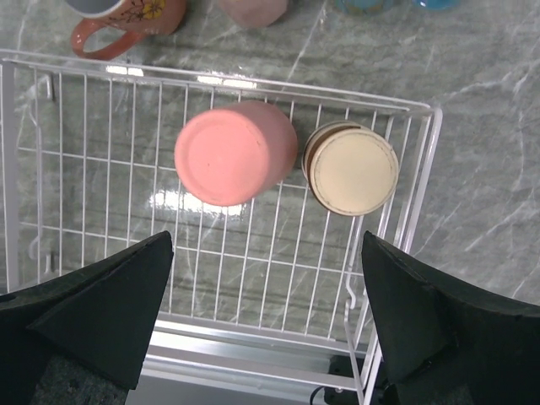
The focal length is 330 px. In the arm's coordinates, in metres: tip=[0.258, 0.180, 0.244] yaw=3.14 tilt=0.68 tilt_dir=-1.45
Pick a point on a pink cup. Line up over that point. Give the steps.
Pink cup: pixel (234, 149)
Spot straight below the gripper: (295, 174)
Gap right in the picture ≈ -0.026 m
Gap up in the picture ≈ 0.038 m
Picture right, in the arm's axes = (cos(yaw), sin(yaw)) = (cos(3.14), sin(3.14)) = (-1.000, 0.002)
Picture up, in the arm's axes = (-sin(yaw), cos(yaw)) = (-0.002, -1.000)
Move = gap right * picture right + gap up * picture up = -0.026 * (-1.000, 0.002) + 0.038 * (-0.002, -1.000) = (0.026, -0.038) m
Target = tip + move = (0.258, 0.180) + (0.026, -0.038) = (0.284, 0.142) m
Length of the move = sqrt(0.026^2 + (-0.038)^2) = 0.046 m
Lined up before the move (within 0.02 m)? 0.046 >= 0.02, so no
